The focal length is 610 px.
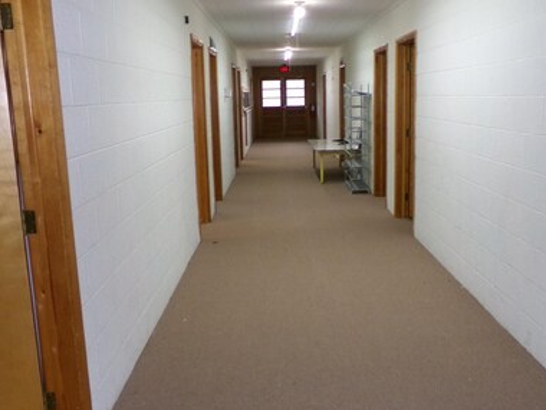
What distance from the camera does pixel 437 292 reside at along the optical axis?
4.58 metres

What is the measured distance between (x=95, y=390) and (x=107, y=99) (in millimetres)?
1412

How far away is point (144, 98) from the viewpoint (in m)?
4.00

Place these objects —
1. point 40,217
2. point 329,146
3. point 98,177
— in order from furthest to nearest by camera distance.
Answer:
point 329,146
point 98,177
point 40,217

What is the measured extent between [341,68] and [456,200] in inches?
341

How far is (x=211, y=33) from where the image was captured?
336 inches

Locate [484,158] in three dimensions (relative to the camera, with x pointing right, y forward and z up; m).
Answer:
(1.46, 4.19, 0.32)

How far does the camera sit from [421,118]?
5.98 m

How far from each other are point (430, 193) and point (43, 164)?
4.11 metres

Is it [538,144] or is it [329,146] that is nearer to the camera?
[538,144]

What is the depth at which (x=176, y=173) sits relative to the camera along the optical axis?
514cm

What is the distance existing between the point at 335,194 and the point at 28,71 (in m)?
7.22

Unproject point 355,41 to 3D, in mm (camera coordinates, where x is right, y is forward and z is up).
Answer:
(1463, 10904, 2883)

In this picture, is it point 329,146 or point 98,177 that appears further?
point 329,146

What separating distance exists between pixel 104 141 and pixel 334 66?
40.5 feet

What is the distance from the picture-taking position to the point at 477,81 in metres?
4.33

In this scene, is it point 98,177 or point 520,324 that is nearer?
point 98,177

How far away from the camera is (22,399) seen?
99.7 inches

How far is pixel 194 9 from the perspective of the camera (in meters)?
6.72

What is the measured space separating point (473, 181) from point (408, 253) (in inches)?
56.0

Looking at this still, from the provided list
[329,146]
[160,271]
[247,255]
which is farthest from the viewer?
[329,146]

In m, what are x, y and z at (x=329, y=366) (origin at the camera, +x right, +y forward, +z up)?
(0.32, 3.37, -0.89)

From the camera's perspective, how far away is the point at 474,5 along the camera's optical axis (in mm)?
4409
